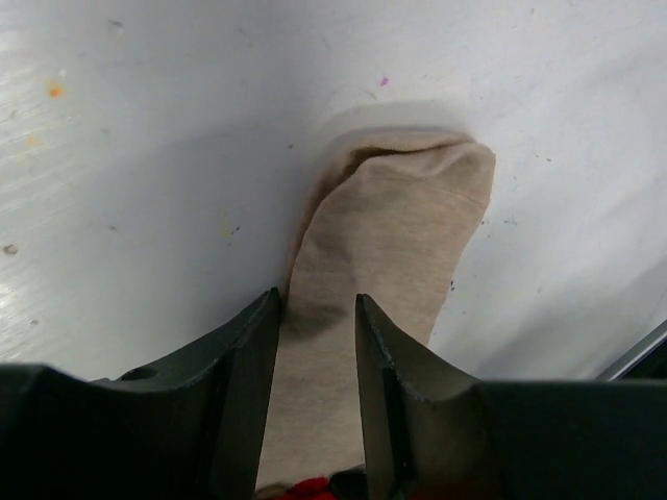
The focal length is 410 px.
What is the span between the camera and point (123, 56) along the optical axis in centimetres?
10.3

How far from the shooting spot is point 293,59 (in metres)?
0.123

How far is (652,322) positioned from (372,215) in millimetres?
327

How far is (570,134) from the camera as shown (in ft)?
0.645

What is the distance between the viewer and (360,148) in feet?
0.475

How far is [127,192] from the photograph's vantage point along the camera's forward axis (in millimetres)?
115

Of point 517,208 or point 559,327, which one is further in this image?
point 559,327

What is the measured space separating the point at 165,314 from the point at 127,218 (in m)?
0.035

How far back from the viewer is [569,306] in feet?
0.858

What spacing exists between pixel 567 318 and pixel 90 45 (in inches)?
11.30

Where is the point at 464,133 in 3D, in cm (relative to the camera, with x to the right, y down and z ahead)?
(5.3, -4.8, 16.4)

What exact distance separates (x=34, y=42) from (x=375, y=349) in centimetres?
10.6

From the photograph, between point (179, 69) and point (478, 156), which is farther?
point (478, 156)

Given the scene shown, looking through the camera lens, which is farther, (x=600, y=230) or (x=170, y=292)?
(x=600, y=230)

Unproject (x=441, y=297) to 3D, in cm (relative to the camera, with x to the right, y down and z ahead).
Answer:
(5.0, 2.1, 18.7)

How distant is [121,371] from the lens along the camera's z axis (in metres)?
0.135

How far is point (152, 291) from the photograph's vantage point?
13.0 cm
